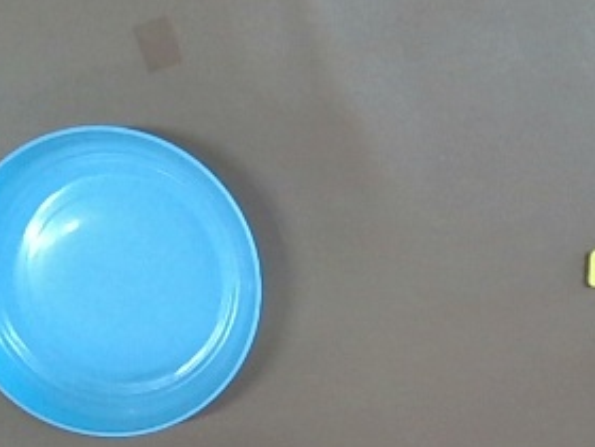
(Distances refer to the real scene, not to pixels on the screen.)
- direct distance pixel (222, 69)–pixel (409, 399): 247 mm.
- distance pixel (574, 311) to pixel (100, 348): 316 mm.
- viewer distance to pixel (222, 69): 540 mm.
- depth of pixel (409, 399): 544 mm.
